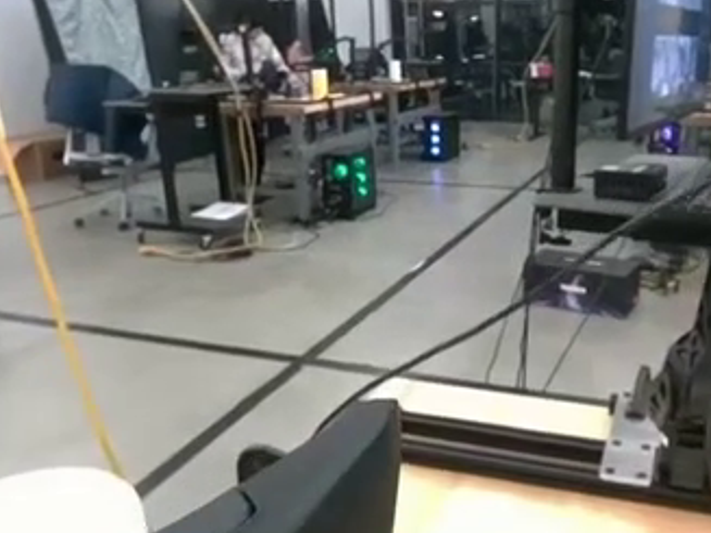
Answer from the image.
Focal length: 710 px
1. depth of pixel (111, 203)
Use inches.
220.6 inches.
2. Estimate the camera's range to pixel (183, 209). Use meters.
4.902 meters.
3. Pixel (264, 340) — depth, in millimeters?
3209 millimeters.
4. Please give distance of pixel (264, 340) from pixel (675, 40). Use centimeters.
231.0 centimeters.
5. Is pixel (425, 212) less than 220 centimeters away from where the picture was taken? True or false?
False.
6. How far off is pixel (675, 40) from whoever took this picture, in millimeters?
1264 millimeters.
